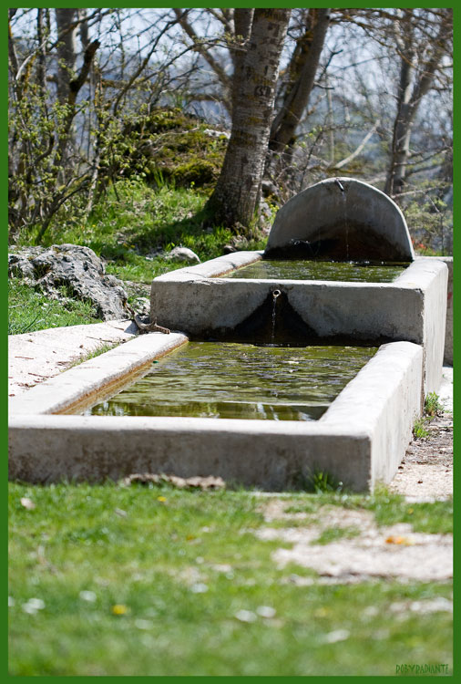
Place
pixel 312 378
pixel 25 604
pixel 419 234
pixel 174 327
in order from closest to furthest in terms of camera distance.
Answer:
pixel 25 604 < pixel 312 378 < pixel 174 327 < pixel 419 234

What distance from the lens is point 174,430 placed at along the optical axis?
8.51 meters

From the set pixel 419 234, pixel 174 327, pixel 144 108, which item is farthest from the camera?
pixel 419 234

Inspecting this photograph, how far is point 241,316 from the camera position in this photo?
14745mm

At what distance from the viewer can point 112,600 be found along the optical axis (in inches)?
227

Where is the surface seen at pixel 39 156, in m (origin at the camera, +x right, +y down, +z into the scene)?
(-2.52, -2.45, 22.19)

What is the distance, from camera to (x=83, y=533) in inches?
275

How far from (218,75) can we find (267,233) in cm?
918

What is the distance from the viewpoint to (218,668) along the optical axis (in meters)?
4.88

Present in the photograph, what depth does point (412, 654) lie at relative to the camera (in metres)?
5.07

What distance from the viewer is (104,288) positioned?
17812mm

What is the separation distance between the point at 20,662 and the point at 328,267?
13.9m

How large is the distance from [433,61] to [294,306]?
22394mm

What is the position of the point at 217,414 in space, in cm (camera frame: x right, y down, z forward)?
(-8, 44, 1012)

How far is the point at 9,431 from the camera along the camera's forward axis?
874 cm

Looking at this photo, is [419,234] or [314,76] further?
[419,234]

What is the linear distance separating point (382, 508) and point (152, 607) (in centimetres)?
220

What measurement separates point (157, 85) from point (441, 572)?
19.4 meters

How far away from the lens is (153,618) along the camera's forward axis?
554cm

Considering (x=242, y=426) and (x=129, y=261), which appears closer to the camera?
(x=242, y=426)

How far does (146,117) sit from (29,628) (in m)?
18.8

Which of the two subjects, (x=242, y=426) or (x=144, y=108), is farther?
(x=144, y=108)

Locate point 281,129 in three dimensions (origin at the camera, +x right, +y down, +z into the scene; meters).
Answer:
(0.94, -3.96, 31.29)
